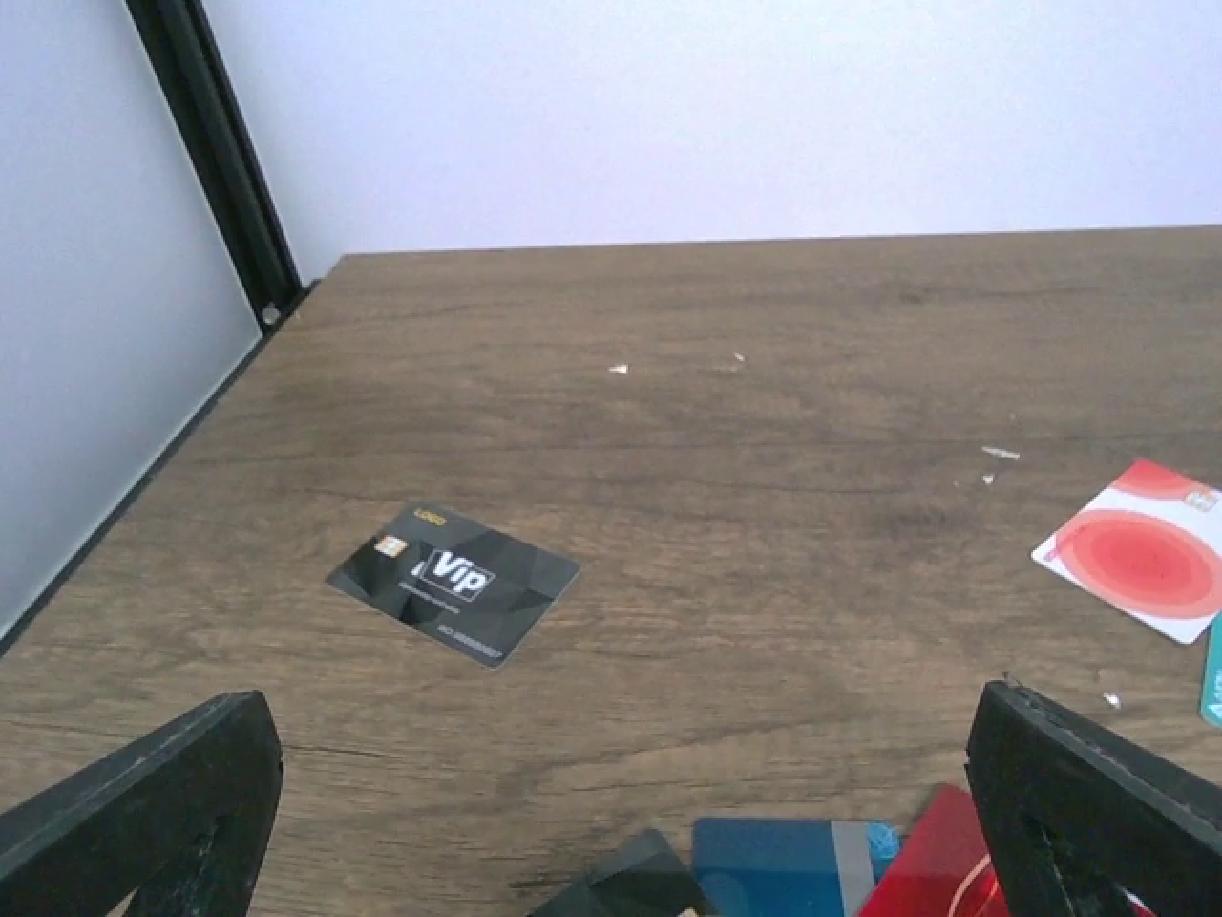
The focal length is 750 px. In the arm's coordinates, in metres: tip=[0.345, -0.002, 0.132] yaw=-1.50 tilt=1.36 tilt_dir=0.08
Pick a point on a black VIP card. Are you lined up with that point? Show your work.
Black VIP card: at (472, 587)
Spot straight below the gripper: below the picture
Gap right in the picture ~ -0.062 m
Gap up in the picture ~ 0.142 m
Picture right, in the arm's axes = (cos(yaw), sin(yaw)) = (cos(-1.50), sin(-1.50)) = (0.071, -0.997)
Picture up, in the arm's axes = (-sin(yaw), cos(yaw)) = (0.997, 0.071)
Move = gap right * picture right + gap up * picture up = -0.062 * (0.071, -0.997) + 0.142 * (0.997, 0.071) = (0.137, 0.072) m
New position = tip + move = (0.345, -0.002) + (0.137, 0.072) = (0.482, 0.070) m
Distance to move = sqrt(0.137**2 + 0.072**2) = 0.155 m
Lined up (within 0.02 m)? 0.155 >= 0.02, so no
